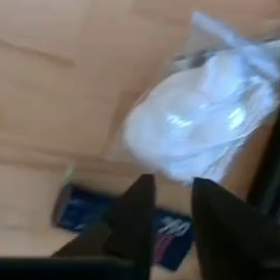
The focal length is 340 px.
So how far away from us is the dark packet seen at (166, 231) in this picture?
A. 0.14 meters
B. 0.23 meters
B.
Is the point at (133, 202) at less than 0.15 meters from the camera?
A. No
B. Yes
B.
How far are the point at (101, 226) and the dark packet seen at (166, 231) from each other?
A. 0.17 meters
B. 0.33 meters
A.
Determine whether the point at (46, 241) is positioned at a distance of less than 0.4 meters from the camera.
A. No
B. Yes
B.
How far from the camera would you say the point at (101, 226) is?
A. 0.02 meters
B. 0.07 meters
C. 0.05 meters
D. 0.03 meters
B.
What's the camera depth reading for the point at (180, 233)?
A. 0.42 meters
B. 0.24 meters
B.
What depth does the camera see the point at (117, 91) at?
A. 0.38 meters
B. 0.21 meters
B.
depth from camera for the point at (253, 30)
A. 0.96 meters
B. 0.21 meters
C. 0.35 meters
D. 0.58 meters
B.
